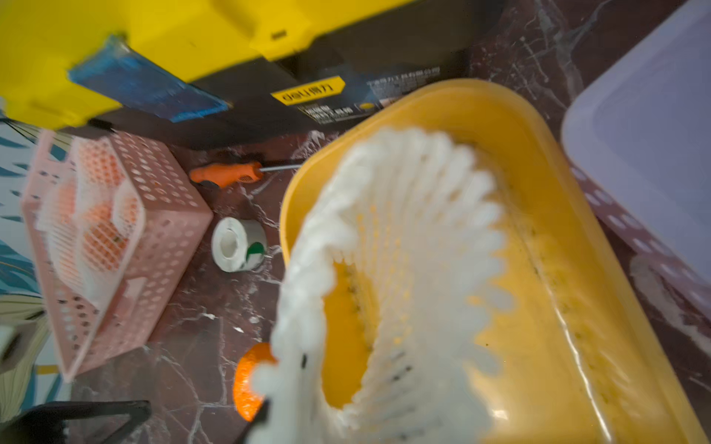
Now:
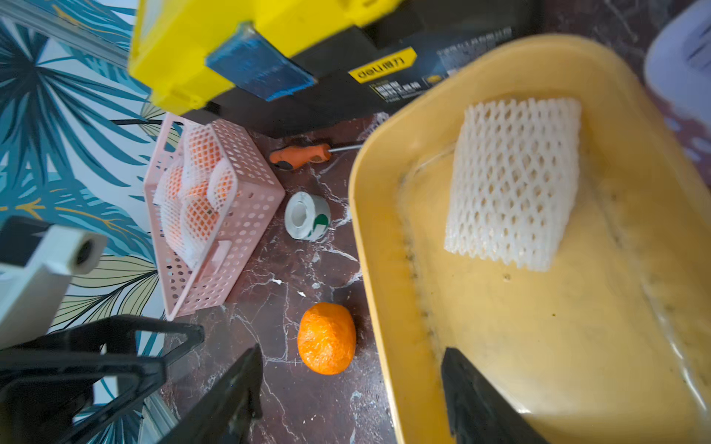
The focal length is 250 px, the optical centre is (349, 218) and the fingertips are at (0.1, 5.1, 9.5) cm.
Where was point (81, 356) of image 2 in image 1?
out of view
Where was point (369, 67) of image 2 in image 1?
[294, 91]
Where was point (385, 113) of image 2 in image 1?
[319, 132]
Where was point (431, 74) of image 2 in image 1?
[363, 101]
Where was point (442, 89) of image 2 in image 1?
[372, 123]
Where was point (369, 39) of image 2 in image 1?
[284, 69]
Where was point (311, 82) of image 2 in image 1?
[224, 106]
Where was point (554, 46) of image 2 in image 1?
[477, 91]
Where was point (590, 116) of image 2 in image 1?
[511, 159]
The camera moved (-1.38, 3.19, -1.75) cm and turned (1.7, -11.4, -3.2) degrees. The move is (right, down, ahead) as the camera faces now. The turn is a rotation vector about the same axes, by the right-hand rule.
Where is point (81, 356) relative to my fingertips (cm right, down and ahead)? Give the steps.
Match in image 1: out of view, so can't triangulate
Depth: about 14.2 cm
Right of the camera: about -15.3 cm
Down from the camera: about 7.3 cm
From the fingertips = (right, down, depth) - fingertips = (-15.3, 7.3, 14.2) - (0.1, 5.1, 9.5) = (-15.4, 2.2, 4.7) cm
Is that point where the fingertips would close? no
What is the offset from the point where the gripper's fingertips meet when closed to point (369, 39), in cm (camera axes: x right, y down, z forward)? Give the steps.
Match in image 1: (284, 69)
Lens distortion: small, but non-square pixels can throw off triangulation
Depth: about 14.3 cm
Right of the camera: about 1.1 cm
Down from the camera: about -9.6 cm
From the fingertips = (right, down, depth) - fingertips = (1.1, -9.6, 14.3) - (0.1, 5.1, 9.5) = (1.0, -14.7, 4.8) cm
Is that point where the fingertips would close? no
